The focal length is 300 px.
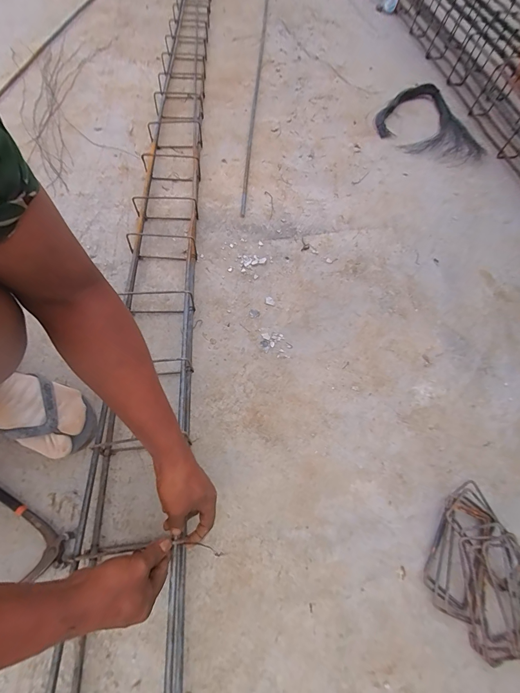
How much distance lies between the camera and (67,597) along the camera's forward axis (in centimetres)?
28.2

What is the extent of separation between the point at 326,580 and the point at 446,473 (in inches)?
10.79

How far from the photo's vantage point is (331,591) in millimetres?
445

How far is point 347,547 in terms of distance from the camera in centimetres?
47.1

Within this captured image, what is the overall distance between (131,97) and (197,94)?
0.808 feet

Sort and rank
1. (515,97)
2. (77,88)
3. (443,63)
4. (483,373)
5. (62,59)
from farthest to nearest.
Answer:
(443,63) → (62,59) → (77,88) → (515,97) → (483,373)

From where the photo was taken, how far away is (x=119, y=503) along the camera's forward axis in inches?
18.83

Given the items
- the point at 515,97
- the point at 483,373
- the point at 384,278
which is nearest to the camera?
the point at 483,373

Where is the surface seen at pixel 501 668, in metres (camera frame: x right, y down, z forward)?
(0.334, 0.445, 0.418)

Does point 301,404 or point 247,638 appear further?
point 301,404

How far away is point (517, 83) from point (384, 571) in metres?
1.512

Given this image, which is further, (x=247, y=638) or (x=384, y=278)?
(x=384, y=278)

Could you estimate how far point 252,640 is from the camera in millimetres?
415

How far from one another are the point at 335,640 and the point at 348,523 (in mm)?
145

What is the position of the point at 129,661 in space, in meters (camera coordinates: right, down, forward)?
(-0.171, 0.414, 0.399)

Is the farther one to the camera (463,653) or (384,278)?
(384,278)

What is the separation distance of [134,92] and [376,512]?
1515 mm

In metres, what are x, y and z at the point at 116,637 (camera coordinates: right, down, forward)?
(-0.194, 0.394, 0.410)

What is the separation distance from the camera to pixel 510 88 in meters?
1.033

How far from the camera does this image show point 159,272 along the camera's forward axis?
0.701 meters

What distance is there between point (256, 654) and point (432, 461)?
40.0 cm

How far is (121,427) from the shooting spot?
533 mm

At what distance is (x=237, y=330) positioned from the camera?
2.084 feet
